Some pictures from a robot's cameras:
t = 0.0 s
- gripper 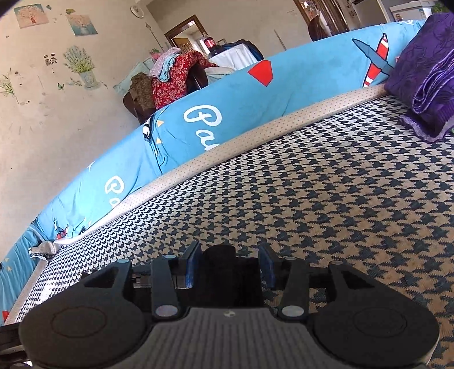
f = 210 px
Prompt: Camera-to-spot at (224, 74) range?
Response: About 45.6 inches

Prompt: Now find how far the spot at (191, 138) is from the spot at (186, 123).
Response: About 1.4 inches

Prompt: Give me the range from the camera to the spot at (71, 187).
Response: About 23.8 inches

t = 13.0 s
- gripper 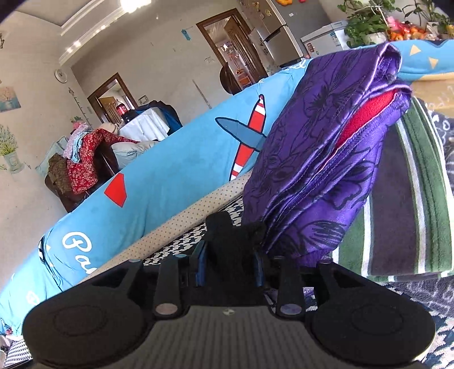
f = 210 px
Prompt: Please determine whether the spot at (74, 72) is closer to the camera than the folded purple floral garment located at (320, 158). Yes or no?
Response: No

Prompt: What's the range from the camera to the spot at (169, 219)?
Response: About 16.4 inches

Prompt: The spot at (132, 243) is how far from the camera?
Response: About 16.5 inches

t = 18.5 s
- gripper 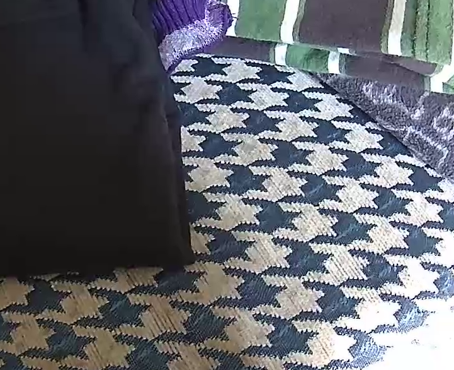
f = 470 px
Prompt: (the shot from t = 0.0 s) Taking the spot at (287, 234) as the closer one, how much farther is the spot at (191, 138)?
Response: About 10.7 inches

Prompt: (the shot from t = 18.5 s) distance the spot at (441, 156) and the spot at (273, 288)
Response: About 4.0 inches

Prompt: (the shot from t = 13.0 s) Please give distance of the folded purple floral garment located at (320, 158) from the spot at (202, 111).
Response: About 153.2 inches

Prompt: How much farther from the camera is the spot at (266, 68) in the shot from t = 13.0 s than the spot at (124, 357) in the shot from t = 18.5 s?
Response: 97.6 inches

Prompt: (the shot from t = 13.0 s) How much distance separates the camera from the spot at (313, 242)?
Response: About 6.1 inches

